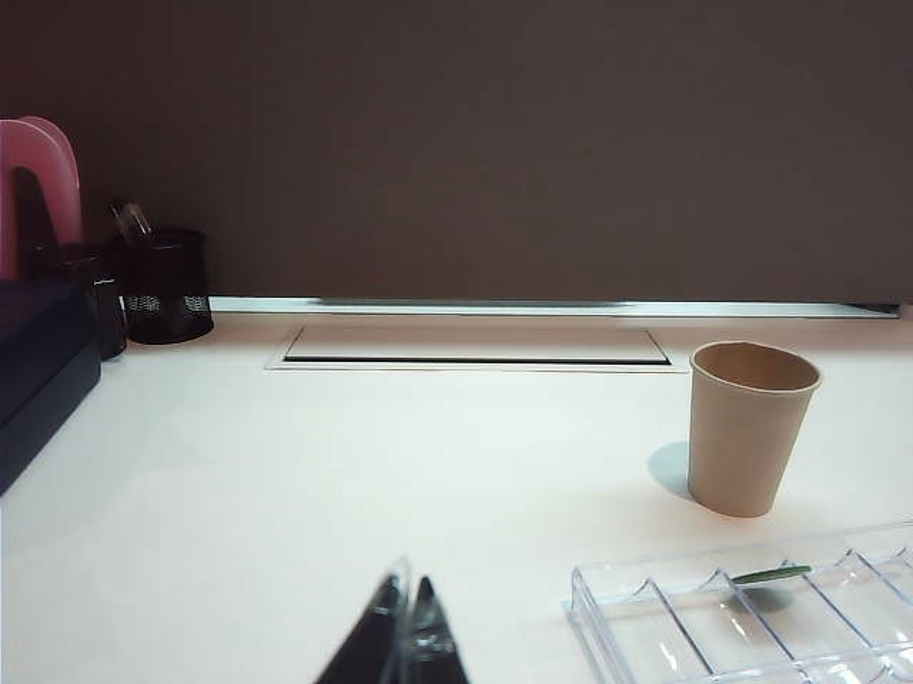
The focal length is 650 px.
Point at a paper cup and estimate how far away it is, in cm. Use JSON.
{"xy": [748, 429], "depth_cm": 37.0}
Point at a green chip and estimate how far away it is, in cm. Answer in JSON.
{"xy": [771, 574], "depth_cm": 31.8}
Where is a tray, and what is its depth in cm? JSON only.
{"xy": [614, 604], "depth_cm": 32.8}
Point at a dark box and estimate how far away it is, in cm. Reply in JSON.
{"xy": [37, 379], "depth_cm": 44.9}
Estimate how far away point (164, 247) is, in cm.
60.7
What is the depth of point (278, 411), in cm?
51.7
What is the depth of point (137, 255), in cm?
60.0
